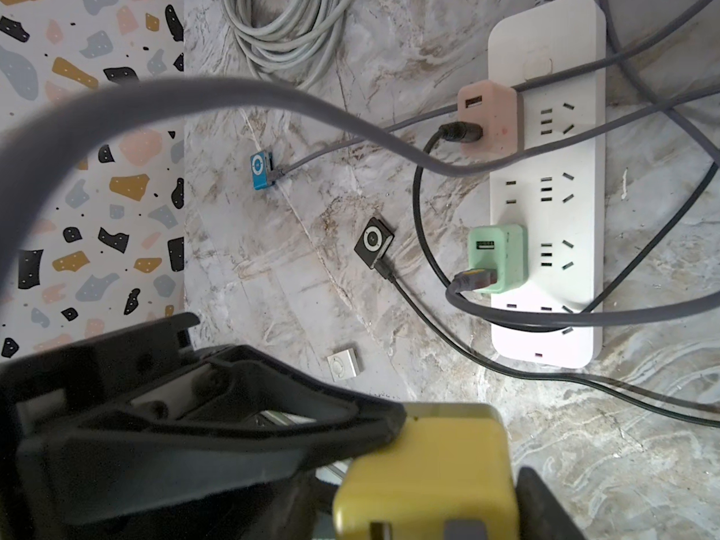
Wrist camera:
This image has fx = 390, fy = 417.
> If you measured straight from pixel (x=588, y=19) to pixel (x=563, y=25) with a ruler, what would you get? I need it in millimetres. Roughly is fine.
around 15 millimeters
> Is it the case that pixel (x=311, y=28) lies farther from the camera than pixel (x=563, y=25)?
yes
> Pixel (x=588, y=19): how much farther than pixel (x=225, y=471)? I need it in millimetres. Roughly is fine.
around 126 millimeters
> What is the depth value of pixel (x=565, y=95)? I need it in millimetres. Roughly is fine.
around 237 millimeters
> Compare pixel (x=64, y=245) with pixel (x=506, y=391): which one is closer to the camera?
pixel (x=506, y=391)
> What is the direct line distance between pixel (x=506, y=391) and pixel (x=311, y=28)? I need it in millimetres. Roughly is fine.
around 387 millimeters
